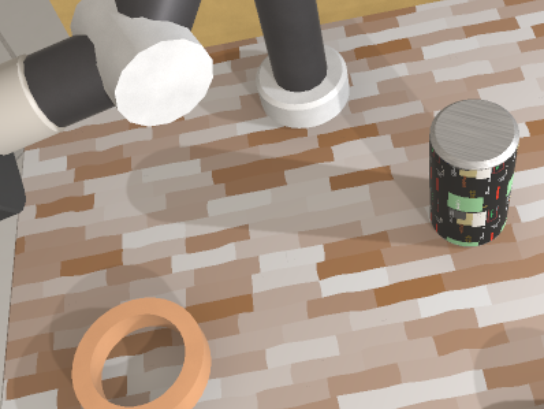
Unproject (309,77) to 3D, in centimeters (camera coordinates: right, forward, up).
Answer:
(3.5, 69.3, 11.8)

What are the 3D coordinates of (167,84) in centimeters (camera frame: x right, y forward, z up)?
(-6.6, 48.5, 7.7)

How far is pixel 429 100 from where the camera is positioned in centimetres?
71.9

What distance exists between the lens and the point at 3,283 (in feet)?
5.601

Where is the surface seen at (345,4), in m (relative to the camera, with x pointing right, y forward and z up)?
(0.102, 1.032, 0.277)

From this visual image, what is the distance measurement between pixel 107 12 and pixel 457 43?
40.2 cm

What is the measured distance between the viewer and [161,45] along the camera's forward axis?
1.512 ft

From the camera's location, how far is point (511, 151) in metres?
0.530

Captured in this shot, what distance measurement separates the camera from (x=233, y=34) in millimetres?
1057

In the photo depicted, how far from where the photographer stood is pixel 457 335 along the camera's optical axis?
1.926 feet

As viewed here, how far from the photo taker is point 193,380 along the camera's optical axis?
0.582 meters

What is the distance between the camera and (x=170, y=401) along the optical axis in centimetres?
57.7

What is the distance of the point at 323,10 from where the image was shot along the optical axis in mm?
1036

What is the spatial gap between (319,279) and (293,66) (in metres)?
0.194
